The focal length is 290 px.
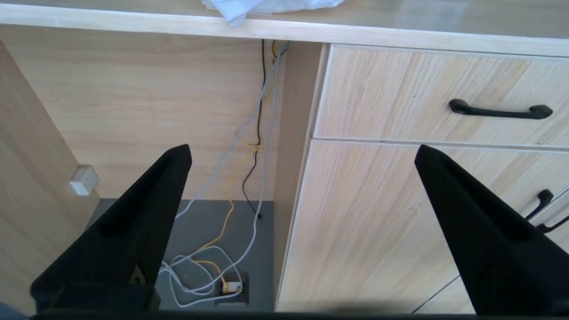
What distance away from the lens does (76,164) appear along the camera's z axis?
1035mm

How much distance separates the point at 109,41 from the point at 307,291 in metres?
0.827

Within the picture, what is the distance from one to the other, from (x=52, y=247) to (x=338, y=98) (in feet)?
3.501

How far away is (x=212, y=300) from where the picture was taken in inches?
39.85

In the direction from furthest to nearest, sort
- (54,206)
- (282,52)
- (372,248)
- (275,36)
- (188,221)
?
(188,221) → (54,206) → (282,52) → (372,248) → (275,36)

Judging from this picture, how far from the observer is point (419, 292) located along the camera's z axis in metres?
0.816

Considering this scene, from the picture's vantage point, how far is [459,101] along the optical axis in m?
0.338

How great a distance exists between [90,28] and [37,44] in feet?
2.338

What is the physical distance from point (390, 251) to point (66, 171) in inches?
40.74

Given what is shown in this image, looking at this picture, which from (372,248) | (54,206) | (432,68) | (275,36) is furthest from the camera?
(54,206)

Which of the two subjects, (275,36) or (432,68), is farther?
(432,68)

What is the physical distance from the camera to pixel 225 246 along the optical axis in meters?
1.122

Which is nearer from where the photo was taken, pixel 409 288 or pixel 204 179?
pixel 409 288

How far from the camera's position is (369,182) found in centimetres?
44.8

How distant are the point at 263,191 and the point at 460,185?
1133mm

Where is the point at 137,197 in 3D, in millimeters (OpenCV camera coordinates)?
(-46, 9, 91)

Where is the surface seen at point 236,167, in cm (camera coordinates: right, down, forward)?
(-18.5, -0.2, 111.4)

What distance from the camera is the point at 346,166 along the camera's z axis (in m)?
0.418

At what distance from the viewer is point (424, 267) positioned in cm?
69.6

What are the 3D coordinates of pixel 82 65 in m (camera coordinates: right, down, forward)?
(-0.560, -0.283, 0.808)

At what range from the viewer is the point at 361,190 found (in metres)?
0.462

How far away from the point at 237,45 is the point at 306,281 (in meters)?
0.628
